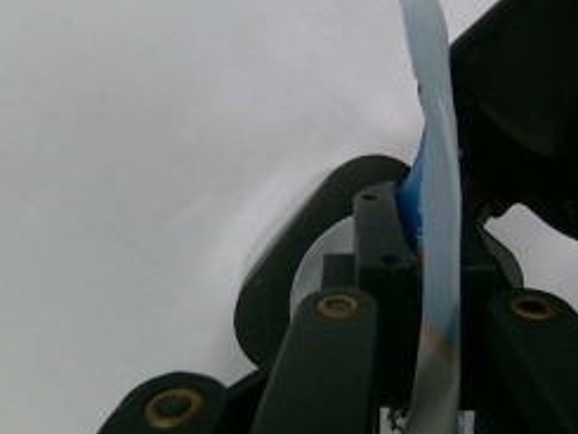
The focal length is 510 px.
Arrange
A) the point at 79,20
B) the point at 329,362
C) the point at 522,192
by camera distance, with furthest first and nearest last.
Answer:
the point at 79,20, the point at 522,192, the point at 329,362

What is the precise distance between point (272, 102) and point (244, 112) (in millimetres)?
13

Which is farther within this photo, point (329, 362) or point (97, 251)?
point (97, 251)

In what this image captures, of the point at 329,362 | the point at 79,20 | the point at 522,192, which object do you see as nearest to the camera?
the point at 329,362

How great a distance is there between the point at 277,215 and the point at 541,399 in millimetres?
178

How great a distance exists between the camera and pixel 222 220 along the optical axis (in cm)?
22.8

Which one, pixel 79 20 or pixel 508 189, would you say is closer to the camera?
pixel 508 189

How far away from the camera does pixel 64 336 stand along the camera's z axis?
22.5cm

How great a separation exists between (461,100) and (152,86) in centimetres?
14.5

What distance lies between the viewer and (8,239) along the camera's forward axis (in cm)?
22.3

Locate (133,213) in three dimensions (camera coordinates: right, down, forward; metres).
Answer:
(-0.065, -0.001, 0.225)

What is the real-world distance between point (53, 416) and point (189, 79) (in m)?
0.15

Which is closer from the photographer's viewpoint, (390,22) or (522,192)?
(522,192)

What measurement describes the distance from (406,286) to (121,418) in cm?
4.6

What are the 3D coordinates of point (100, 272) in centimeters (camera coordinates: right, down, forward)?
(-7.8, 2.3, 22.5)

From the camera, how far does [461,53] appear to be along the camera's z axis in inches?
4.11

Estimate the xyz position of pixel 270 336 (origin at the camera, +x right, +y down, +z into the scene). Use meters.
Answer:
(-0.005, 0.034, 0.148)

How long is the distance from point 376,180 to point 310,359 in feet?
0.29

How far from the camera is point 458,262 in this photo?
0.08 metres

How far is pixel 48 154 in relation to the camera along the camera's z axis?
0.731 feet

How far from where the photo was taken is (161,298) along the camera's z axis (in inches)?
8.95

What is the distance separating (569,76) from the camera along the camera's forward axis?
9.9cm

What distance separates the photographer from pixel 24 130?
222mm
